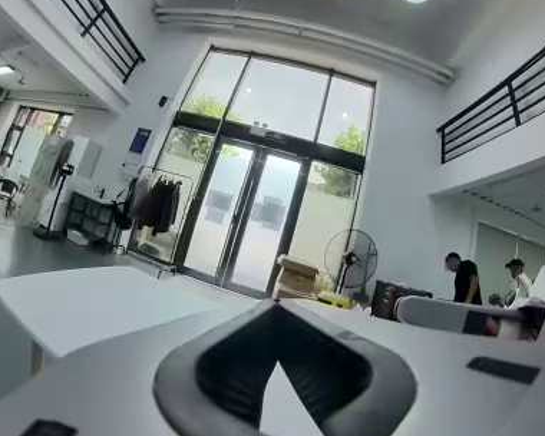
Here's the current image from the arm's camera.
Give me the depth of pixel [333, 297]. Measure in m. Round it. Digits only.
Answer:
2.5
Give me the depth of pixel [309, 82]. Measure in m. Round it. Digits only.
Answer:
3.6
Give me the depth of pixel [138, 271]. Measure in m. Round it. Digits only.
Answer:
0.8
